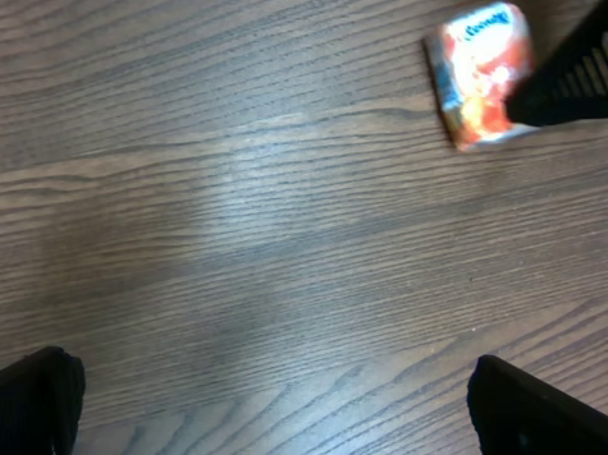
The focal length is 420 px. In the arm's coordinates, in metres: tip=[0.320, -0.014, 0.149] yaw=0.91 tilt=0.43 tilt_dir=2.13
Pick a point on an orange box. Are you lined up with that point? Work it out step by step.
Orange box: pixel (479, 46)
Spot straight below the gripper: (229, 269)
Error right in the picture ≈ 0.146 m
Error up in the picture ≈ 0.135 m
Picture right, in the arm's axes = (cos(yaw), sin(yaw)) = (cos(0.91), sin(0.91)) = (0.614, 0.790)
Picture up, in the arm's axes = (-sin(yaw), cos(yaw)) = (-0.790, 0.614)
Move = error right * picture right + error up * picture up = 0.146 * (0.614, 0.790) + 0.135 * (-0.790, 0.614) = (-0.017, 0.198) m
Target = tip + move = (0.320, -0.014) + (-0.017, 0.198) = (0.303, 0.184) m
Distance to move = sqrt((-0.017)^2 + 0.198^2) = 0.199 m
Lined up (within 0.02 m)? 0.199 >= 0.02, so no
